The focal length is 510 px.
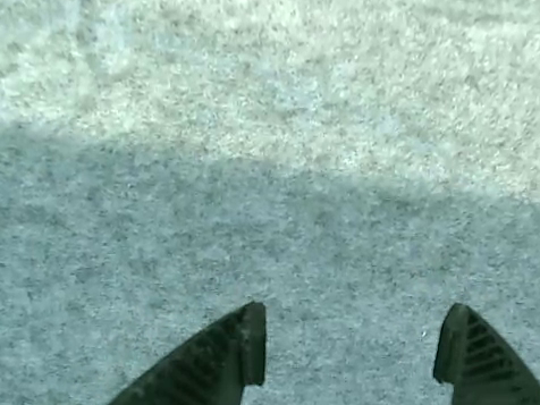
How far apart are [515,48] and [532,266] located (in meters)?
0.083

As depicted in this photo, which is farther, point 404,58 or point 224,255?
point 224,255

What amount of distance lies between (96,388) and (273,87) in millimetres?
143

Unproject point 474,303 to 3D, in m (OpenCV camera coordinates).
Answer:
(0.082, 0.041, 0.200)

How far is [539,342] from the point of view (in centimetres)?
20.3

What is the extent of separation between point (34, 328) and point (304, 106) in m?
0.138

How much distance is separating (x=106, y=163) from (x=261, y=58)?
0.068m

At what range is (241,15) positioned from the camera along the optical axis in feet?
0.587

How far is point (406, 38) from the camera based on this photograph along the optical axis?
178 mm

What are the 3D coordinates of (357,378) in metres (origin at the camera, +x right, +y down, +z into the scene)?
(0.037, 0.074, 0.210)

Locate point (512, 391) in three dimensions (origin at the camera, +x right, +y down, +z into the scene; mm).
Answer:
(45, 35, 92)

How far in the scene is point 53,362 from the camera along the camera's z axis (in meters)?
0.213

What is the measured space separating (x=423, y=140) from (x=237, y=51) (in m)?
0.074

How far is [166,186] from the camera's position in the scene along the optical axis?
19.4cm

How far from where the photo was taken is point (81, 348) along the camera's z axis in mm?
212

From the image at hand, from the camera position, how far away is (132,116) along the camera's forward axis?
18.8 centimetres

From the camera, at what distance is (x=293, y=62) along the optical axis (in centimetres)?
18.1

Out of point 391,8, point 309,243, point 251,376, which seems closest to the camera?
point 251,376

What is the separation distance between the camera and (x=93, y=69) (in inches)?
7.28

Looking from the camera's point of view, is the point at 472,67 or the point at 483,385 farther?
the point at 472,67

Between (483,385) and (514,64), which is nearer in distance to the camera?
(483,385)

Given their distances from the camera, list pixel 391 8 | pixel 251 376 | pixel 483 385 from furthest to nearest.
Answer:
1. pixel 391 8
2. pixel 251 376
3. pixel 483 385

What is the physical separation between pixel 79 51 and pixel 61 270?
0.082 metres
